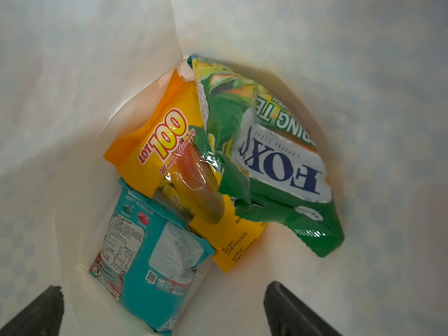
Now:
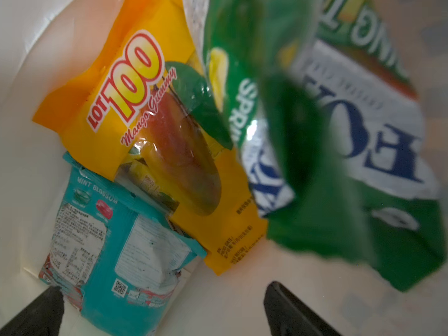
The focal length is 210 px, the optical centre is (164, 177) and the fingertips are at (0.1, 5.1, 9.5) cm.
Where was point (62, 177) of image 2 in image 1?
[114, 196]
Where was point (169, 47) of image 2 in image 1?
[191, 117]
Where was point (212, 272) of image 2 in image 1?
[219, 270]
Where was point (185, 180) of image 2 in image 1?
[199, 198]
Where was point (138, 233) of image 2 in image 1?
[166, 236]
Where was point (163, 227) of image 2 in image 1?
[184, 231]
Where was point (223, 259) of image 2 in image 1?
[227, 256]
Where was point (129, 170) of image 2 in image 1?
[162, 191]
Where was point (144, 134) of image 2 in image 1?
[174, 167]
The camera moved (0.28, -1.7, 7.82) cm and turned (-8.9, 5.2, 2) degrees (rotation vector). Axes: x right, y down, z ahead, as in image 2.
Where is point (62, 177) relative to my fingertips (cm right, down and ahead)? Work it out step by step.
Match in image 1: (114, 196)
Lens distortion: small
Without the rotation = (114, 196) rotated by (8.9, -5.2, -2) degrees = (94, 165)
Disparity in x = 94 − 62 = 32 px
Pixels from centre = 94 − 164 = -70 px
Depth = (focal length × move right − pixels from centre × move ahead) / disparity = (210 × 0.28 − (-70) × 7.82) / 32 = (58.8 − (-547.4)) / 32 = 606.2 / 32 = 18.9 cm
Right of the camera = (x − centre x) × depth / focal length = (62 − 164) × 18.9 / 210 = -9.2 cm
Down from the camera = (y − centre y) × depth / focal length = (177 − 177) × 18.9 / 210 = 0.0 cm
From the fingertips = (right, down, depth) − fingertips = (-9.2, 0.0, 18.9) − (0.1, 5.1, 9.5) = (-9.3, -5.1, 9.4) cm
If I closed now, would that point be between the fingertips? no
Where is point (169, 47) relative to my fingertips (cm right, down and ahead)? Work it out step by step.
Match in image 1: (191, 117)
Lens distortion: small
Without the rotation = (191, 117) rotated by (8.9, -5.2, -2) degrees = (170, 80)
Disparity in y = 80 − 47 = 33 px
Pixels from centre = 80 − 177 = -97 px
Depth = (focal length × move down − pixels from centre × move ahead) / disparity = (210 × (-1.7) − (-97) × 7.82) / 33 = (-357 − (-758.54)) / 33 = 401.54 / 33 = 12.2 cm
Right of the camera ≈ 0.3 cm
Down from the camera ≈ -7.0 cm
From the fingertips = (right, down, depth) − fingertips = (0.3, -7.0, 12.2) − (0.1, 5.1, 9.5) = (0.2, -12.1, 2.7) cm
If I closed now, would that point be between the fingertips? no
